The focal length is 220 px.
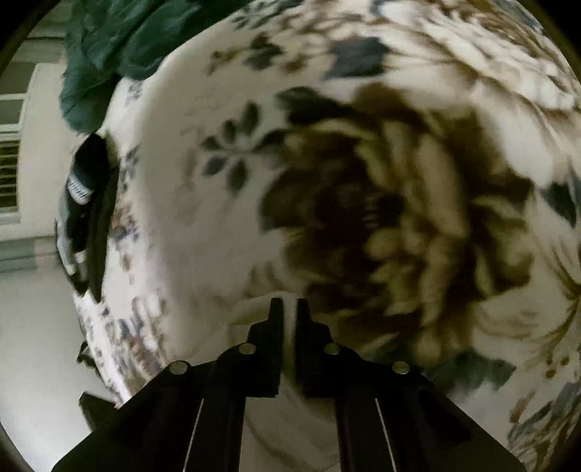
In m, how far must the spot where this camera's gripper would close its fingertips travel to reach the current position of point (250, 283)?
0.038

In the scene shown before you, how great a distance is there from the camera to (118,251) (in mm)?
289

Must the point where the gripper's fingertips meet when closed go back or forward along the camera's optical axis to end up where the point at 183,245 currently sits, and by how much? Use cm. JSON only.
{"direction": "forward", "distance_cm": 5.9}

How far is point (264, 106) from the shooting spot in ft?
0.456

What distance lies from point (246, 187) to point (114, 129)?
0.383m

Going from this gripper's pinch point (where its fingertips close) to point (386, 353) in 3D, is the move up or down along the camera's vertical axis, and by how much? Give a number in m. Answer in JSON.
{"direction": "down", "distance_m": 0.025}

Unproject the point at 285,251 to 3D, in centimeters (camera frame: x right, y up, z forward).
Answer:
(-0.2, -0.4, 13.7)

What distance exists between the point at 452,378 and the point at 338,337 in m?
0.077

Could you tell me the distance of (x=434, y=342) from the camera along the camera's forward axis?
0.093 m

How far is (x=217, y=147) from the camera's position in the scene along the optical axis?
0.532 feet

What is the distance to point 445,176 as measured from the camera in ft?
0.290

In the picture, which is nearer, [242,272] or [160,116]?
[242,272]

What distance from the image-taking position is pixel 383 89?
0.099m

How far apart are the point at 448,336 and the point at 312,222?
10.2cm

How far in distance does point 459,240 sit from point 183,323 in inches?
9.30

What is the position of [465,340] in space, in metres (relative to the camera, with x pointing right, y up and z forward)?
(0.095, -0.051, 0.084)

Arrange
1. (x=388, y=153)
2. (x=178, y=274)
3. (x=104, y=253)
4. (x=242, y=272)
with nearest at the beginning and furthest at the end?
(x=388, y=153), (x=242, y=272), (x=178, y=274), (x=104, y=253)

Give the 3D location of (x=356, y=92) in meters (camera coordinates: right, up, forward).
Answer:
(0.041, 0.092, 0.107)

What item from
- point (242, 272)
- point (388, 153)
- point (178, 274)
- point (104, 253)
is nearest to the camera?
point (388, 153)

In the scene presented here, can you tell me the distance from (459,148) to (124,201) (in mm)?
375

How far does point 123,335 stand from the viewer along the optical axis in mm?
318

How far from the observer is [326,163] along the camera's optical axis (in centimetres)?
12.0

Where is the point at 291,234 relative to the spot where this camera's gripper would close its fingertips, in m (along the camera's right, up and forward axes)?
(0.000, 0.043, 0.006)

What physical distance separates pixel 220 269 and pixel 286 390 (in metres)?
0.105

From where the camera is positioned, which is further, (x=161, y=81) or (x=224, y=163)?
(x=161, y=81)

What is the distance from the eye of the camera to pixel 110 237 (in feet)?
1.011

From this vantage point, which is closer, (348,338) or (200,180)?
(348,338)
